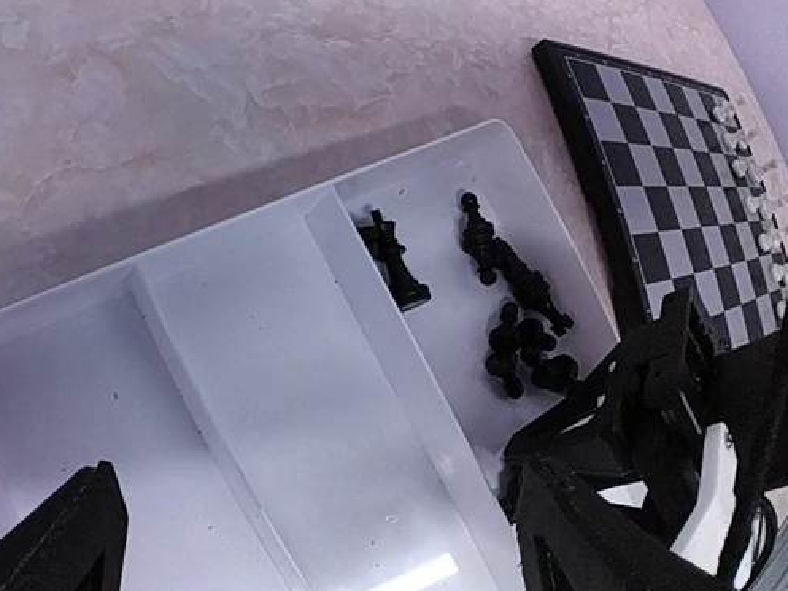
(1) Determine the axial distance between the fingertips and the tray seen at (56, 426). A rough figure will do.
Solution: About 7 centimeters
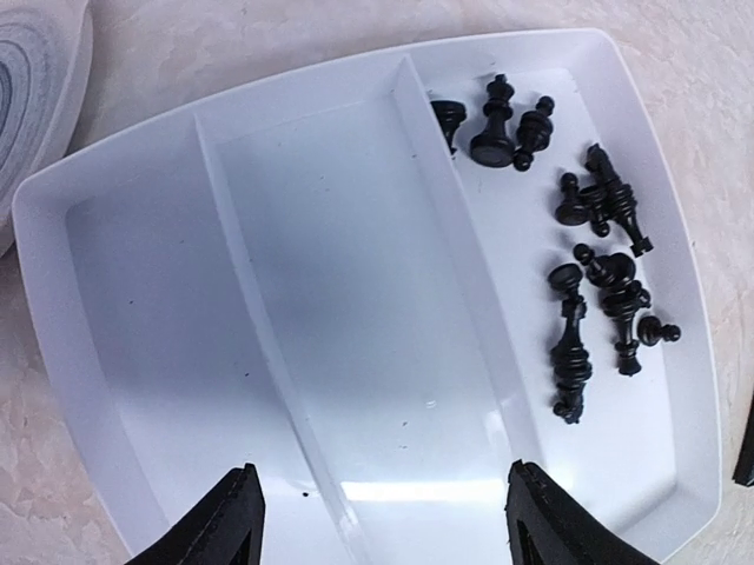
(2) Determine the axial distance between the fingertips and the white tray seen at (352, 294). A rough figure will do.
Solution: About 8 centimeters
